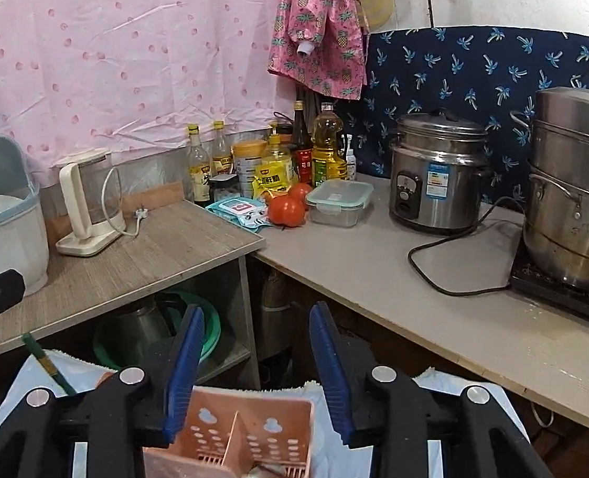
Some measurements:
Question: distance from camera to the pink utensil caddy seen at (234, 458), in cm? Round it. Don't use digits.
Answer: Twenty-two centimetres

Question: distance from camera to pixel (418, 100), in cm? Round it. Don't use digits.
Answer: Ninety centimetres

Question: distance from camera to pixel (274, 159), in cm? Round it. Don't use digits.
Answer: Eighty-eight centimetres

